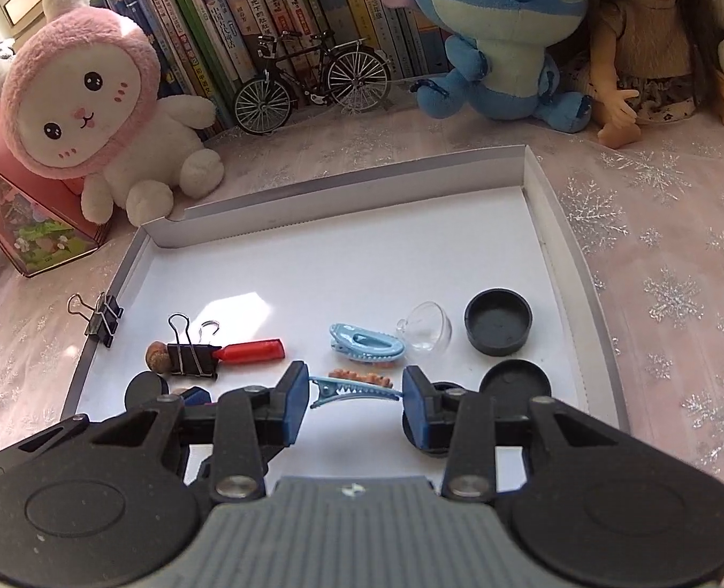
The z-distance from the camera to pixel x=622, y=175 is 23 cm.
Judging by eye, pixel x=113, y=6 is 27 cm from the camera.
The z-distance from the camera to pixel x=665, y=371 is 16 cm.
Pixel x=47, y=210 is at a depth of 31 cm.
Looking at pixel x=107, y=397 and pixel x=565, y=312, the one further back is pixel x=107, y=397.
